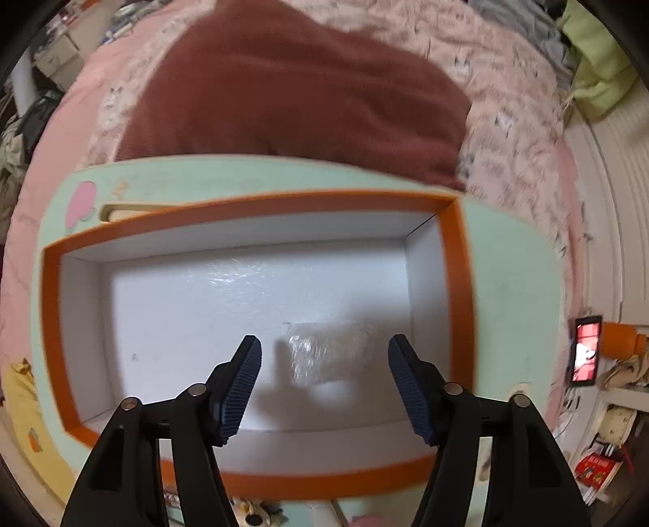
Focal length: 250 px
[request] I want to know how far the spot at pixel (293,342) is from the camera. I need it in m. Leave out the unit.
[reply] 0.152
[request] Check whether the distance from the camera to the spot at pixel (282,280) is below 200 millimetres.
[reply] Yep
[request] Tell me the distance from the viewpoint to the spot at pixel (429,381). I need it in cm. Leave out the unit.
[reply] 7.7
